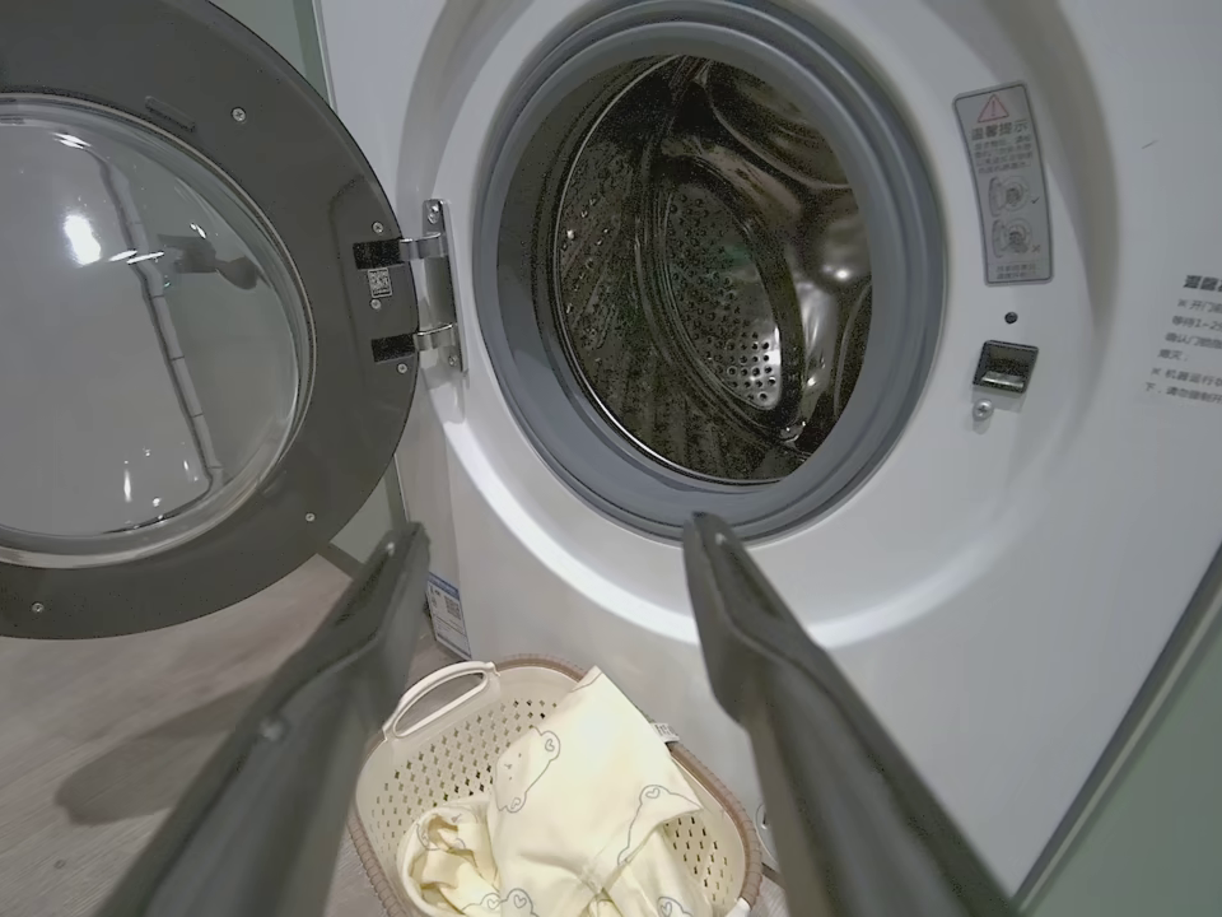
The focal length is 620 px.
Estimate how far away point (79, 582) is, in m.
0.459
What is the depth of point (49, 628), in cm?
46.0
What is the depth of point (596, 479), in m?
0.514
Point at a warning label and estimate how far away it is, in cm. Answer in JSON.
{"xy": [994, 112], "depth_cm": 25.0}
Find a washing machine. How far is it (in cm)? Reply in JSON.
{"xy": [71, 345], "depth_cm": 39.9}
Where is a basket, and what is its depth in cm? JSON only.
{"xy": [428, 766], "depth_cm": 55.0}
